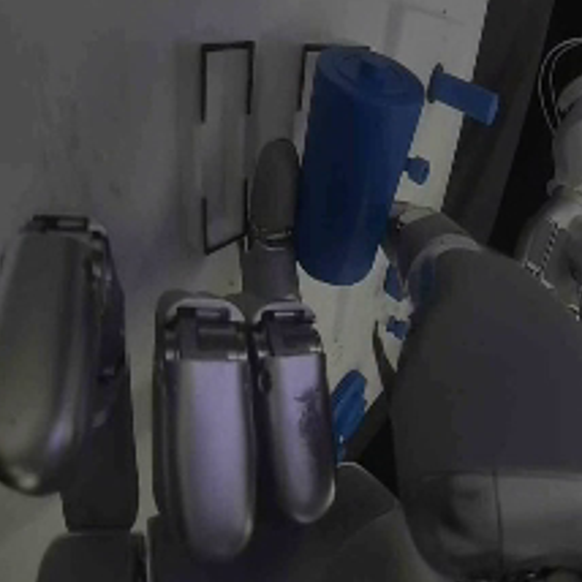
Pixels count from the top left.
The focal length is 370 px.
(1) Need the farther of the surface at <137, 371> and the surface at <488, 36> from the camera.
Solution: the surface at <488, 36>
(2) Where along the depth axis is the surface at <504, 23>, counting from the camera?
Solution: ~28.4 centimetres
(3) Please tell me the depth of the surface at <197, 251> as seen from the camera.
Solution: ~13.7 centimetres
(4) Roughly how far is the surface at <488, 36> from the surface at <569, 6> in the actual scene?
Solution: ~90.6 centimetres
(5) Estimate the distance from the camera to the surface at <23, 216>.
Solution: ~8.5 centimetres
(6) Tell me how far into the scene the surface at <210, 229> sits, measured from the camera.
Solution: ~12.3 centimetres
(7) Work out how far the surface at <569, 6> is from the camera's viewpoint.
Solution: ~72.4 centimetres
(8) Give an estimate of the distance between the surface at <137, 371> and the surface at <23, 216>.
Solution: ~6.7 centimetres
